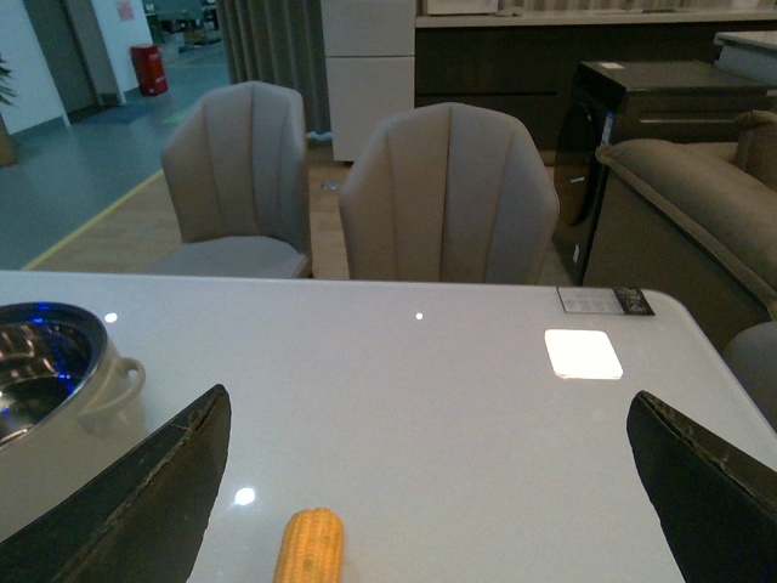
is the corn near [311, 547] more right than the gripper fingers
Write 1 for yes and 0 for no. 0
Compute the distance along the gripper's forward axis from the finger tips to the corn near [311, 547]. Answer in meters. approximately 0.152 m
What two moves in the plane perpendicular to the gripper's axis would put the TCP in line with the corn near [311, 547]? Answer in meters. 0.069 m to the left, 0.289 m down
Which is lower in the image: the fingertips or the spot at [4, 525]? the spot at [4, 525]
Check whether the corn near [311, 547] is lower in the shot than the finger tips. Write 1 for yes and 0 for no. 1
